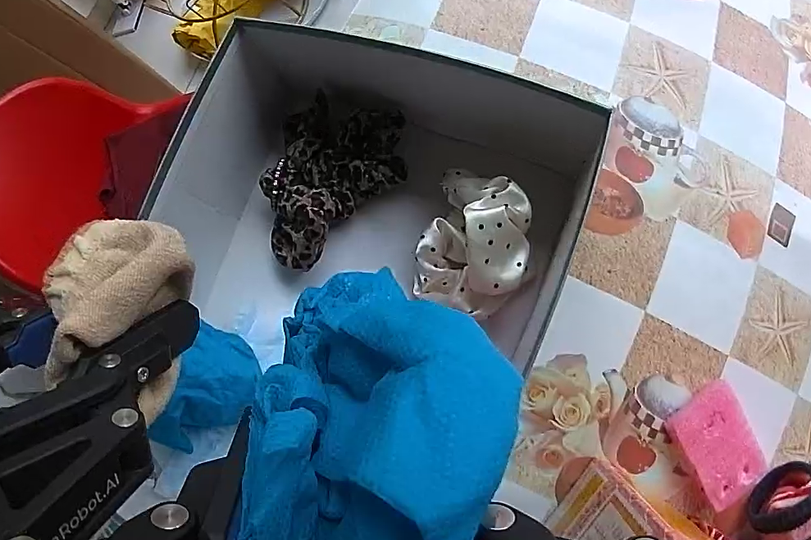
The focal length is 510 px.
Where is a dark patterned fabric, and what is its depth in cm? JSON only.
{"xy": [332, 168], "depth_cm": 30.2}
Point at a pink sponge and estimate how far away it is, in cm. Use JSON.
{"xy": [710, 431], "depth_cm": 22.0}
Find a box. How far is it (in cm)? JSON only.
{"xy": [469, 116], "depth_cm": 26.3}
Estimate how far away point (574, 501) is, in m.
0.238
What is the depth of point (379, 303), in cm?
10.1
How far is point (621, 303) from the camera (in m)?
0.263
